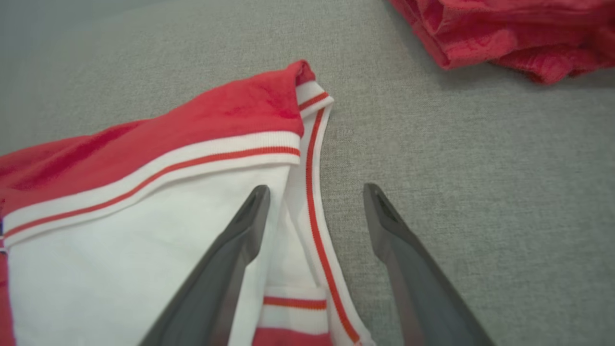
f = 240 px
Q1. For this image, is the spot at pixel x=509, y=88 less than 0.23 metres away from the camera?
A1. Yep

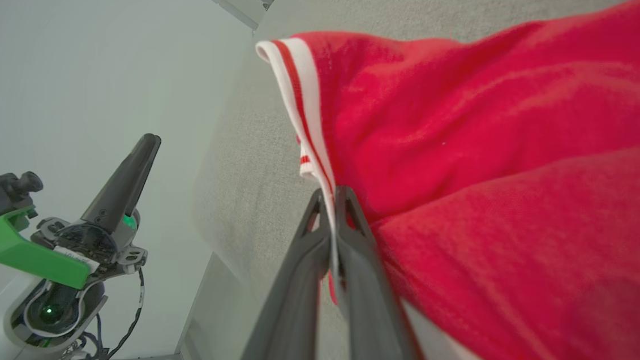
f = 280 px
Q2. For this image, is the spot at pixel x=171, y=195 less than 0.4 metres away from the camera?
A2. Nope

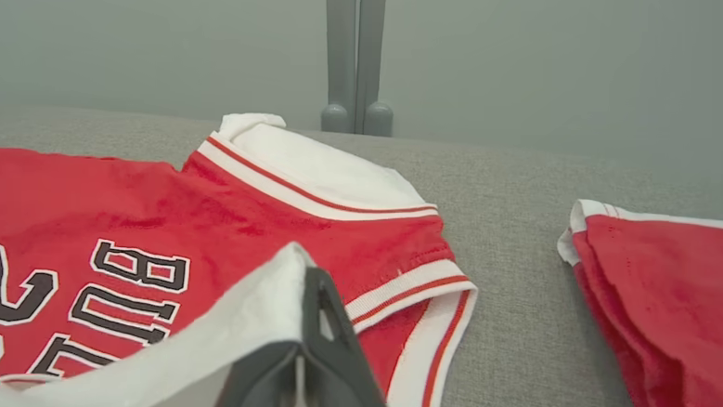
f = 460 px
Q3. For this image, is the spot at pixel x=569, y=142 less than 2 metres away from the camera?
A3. Yep

